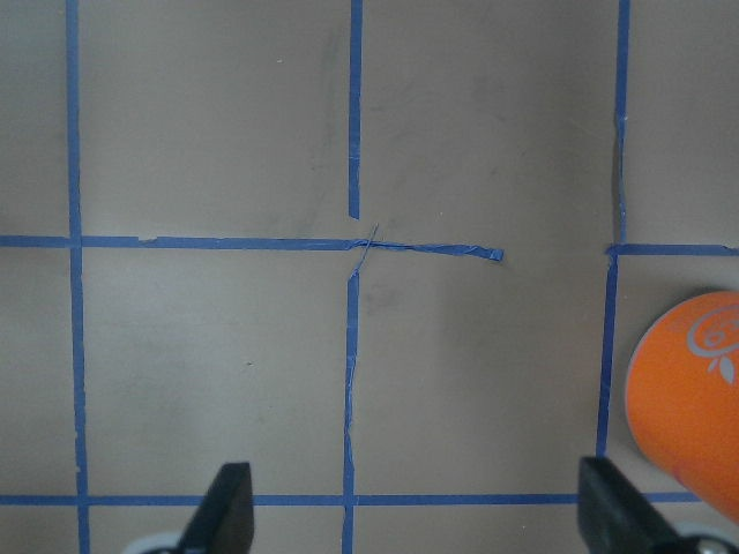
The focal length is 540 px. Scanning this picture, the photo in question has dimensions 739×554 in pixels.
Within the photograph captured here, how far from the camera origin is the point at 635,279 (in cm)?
49.3

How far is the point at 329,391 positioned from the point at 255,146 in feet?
0.76

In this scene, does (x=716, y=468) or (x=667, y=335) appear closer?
(x=716, y=468)

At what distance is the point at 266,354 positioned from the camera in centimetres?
48.7

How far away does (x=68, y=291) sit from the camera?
0.47 m

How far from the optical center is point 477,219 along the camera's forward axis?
1.582 ft

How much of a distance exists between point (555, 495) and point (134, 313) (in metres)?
0.43

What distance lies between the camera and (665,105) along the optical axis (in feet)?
1.57

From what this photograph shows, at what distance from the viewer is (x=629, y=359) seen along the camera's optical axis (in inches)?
19.67

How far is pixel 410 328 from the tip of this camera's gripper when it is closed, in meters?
0.33

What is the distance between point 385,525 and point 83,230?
0.39 metres

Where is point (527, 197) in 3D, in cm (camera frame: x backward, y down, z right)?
(-48.2, -7.3, 14.0)

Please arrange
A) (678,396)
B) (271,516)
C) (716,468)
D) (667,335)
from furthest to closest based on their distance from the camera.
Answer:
(271,516)
(667,335)
(678,396)
(716,468)

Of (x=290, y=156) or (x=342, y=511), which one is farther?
(x=342, y=511)

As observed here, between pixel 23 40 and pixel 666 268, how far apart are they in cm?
60.1

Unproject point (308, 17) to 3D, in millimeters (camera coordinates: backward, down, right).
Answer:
(-460, -224, -53)

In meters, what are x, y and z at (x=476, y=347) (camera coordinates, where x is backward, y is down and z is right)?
(-0.493, 0.064, 0.097)

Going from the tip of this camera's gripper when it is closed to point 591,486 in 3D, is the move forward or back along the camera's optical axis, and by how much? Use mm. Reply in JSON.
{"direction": "back", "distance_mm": 24}

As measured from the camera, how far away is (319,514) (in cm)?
50.3

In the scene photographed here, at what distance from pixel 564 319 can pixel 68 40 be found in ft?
1.64

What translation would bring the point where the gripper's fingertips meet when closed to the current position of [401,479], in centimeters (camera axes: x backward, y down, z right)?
(-34.2, 13.1, 1.6)

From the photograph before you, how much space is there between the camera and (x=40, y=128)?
461 millimetres

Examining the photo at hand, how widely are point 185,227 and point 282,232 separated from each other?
85 millimetres

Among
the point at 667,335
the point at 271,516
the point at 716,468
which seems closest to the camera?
the point at 716,468

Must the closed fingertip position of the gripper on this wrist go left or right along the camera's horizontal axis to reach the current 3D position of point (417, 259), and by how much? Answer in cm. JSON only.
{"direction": "right", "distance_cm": 3.0}

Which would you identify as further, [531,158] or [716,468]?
[531,158]

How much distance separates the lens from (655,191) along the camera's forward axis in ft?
1.59
